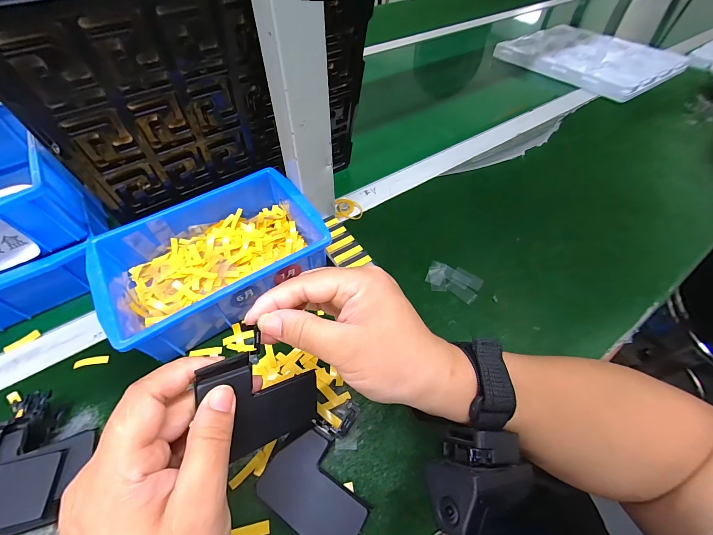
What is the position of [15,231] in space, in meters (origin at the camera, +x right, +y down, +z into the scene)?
(-0.287, -0.030, 0.253)

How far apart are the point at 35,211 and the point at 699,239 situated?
680 mm

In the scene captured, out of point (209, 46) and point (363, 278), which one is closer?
point (363, 278)

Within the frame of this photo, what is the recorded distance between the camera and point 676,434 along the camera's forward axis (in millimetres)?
186

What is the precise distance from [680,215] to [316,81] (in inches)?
18.91

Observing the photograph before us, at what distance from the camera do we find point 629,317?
30.4 centimetres

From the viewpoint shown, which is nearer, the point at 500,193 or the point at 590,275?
the point at 590,275

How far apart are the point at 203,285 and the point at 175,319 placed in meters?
0.064

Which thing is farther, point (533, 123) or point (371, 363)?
point (533, 123)

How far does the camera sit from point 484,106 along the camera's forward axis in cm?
67.4

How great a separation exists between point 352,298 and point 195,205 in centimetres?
24.4

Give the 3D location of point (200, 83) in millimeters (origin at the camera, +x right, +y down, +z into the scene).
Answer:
(-132, -155, 254)

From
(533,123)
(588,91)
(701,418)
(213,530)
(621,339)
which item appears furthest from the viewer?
(588,91)

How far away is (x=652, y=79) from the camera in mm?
585

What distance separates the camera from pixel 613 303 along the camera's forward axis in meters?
0.317

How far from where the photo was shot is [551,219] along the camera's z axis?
38.6 cm

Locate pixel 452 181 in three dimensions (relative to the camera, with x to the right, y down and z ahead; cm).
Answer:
(13.7, -12.3, 43.1)

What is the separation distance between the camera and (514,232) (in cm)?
37.1

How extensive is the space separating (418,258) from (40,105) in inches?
13.30

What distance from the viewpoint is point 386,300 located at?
0.537 ft

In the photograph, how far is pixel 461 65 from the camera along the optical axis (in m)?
0.697

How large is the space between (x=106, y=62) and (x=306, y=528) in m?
0.342

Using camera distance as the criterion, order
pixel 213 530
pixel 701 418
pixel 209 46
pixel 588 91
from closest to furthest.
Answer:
pixel 213 530
pixel 701 418
pixel 209 46
pixel 588 91
